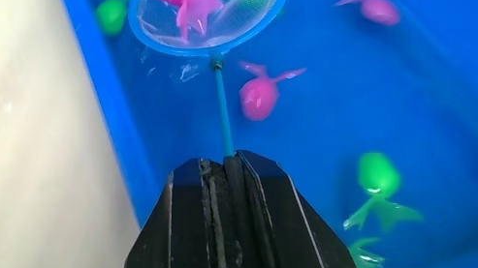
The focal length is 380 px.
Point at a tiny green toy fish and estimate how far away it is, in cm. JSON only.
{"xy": [378, 176], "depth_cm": 16.8}
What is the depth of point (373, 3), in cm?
21.1
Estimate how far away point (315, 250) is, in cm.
6.1
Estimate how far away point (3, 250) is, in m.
0.188
